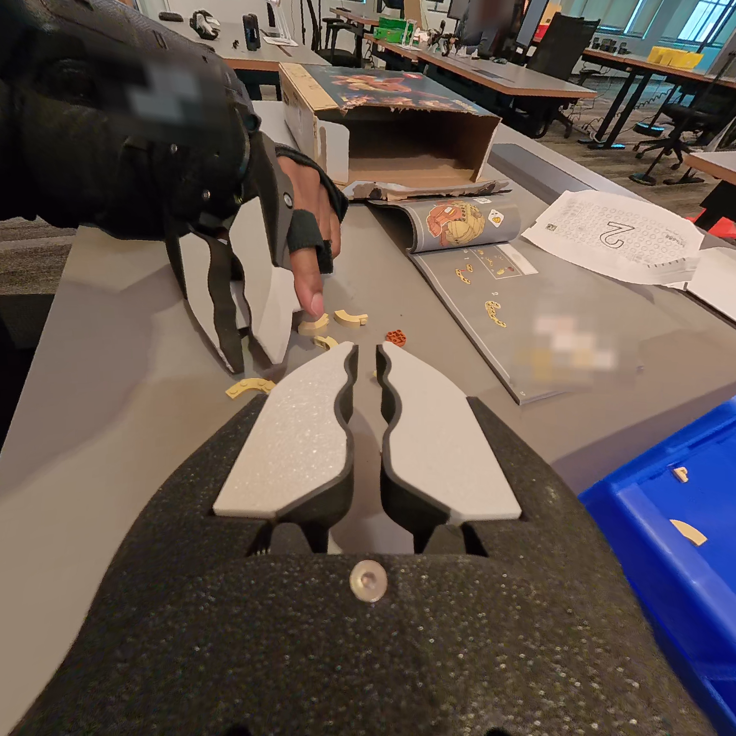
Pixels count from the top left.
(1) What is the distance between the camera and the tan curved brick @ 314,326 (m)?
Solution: roughly 0.238 meters
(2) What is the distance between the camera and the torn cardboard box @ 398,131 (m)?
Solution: roughly 0.582 meters
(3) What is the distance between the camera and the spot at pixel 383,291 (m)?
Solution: roughly 0.284 meters
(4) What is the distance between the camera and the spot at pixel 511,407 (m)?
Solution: roughly 0.216 meters
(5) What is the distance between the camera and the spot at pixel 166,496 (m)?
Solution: roughly 0.066 meters
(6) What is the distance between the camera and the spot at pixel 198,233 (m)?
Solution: roughly 0.195 meters
